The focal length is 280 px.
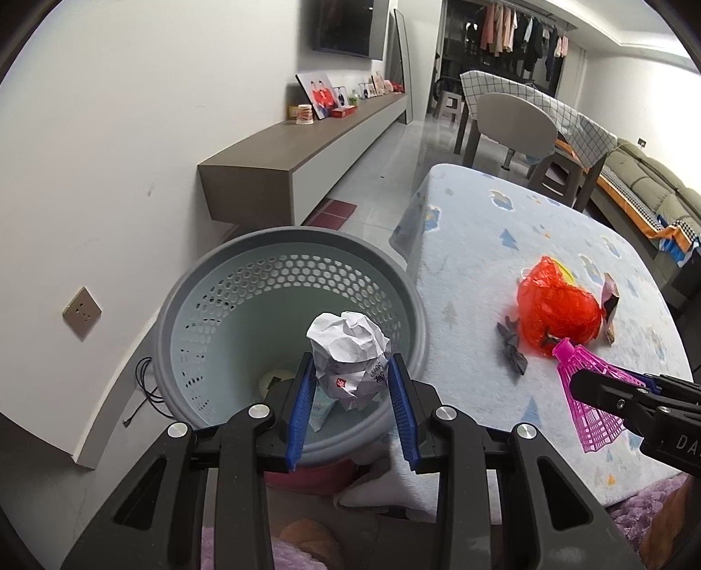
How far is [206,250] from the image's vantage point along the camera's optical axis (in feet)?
2.69

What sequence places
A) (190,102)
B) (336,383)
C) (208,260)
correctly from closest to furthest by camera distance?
(336,383) → (208,260) → (190,102)

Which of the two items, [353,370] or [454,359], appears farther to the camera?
[454,359]

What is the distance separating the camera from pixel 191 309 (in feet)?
0.88

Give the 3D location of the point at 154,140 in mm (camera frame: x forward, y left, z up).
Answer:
(480, 487, 362)

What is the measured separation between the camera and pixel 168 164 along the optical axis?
0.56m

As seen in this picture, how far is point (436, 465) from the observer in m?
0.06

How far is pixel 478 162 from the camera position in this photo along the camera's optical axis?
2.15 metres

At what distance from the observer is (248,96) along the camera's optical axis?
745 millimetres

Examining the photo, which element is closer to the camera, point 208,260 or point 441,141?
point 208,260

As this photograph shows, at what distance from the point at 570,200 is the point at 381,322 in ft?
5.47

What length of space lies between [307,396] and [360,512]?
53.9 centimetres

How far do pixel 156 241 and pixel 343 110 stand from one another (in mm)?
964

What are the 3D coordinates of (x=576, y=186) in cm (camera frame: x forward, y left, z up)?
(115.3, -136.1, 60.5)

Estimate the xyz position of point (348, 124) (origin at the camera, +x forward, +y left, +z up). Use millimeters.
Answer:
(992, 11, 660)

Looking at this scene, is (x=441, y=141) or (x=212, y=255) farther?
(x=441, y=141)

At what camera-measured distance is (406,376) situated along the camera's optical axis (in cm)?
10.0

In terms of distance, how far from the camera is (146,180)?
19.81 inches

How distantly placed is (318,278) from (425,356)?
0.19m

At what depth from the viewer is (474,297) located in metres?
0.29

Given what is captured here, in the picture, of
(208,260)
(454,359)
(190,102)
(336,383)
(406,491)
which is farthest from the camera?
(190,102)

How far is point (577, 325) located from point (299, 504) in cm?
58.6

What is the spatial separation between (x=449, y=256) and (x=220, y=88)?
0.82 m
